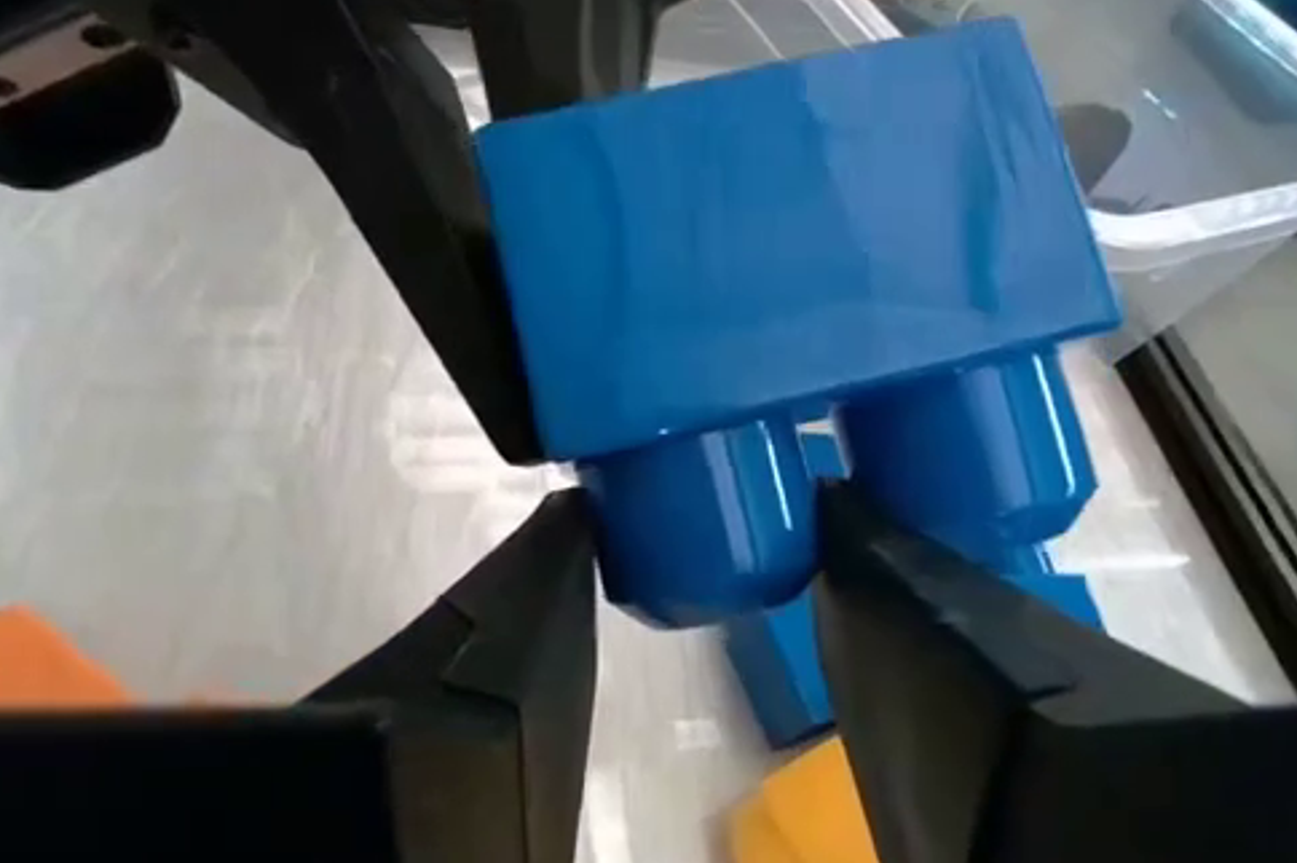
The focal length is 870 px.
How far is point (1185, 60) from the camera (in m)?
0.382
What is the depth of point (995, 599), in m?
0.075
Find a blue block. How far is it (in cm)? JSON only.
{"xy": [794, 229], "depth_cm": 9.3}
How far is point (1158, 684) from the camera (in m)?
0.061
